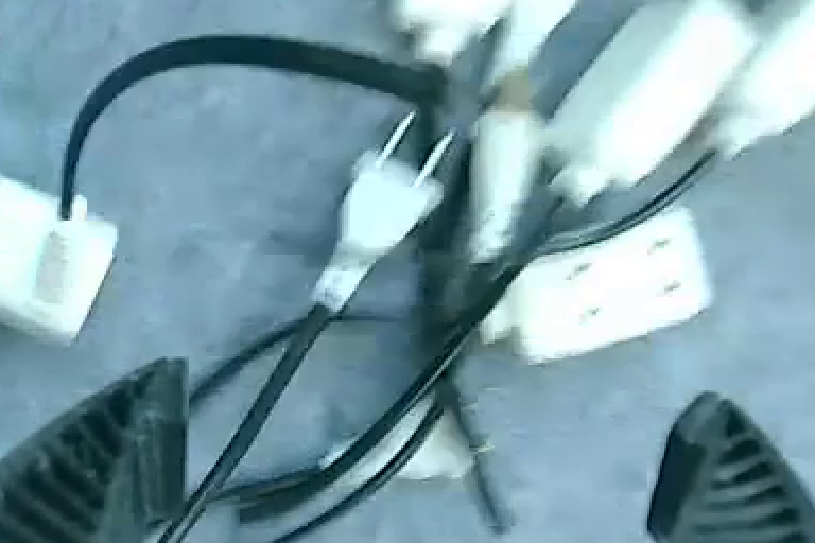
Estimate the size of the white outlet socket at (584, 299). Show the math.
Physical span ≈ 5.9 cm
Opposite edges: (486, 337), (700, 256)
Apparent span = sqrt((700 - 486)^2 + (337 - 256)^2) = 229 px
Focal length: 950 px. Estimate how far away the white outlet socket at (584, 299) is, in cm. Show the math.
Distance = focal length * physical span / apparent span = 950 * 5.9 / 229 = 24.5 cm
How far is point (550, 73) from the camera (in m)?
0.26
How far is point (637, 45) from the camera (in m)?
0.24
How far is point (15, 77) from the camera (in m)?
0.27
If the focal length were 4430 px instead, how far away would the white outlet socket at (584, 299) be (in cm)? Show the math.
Distance = focal length * physical span / apparent span = 4430 * 5.9 / 229 = 114.1 cm
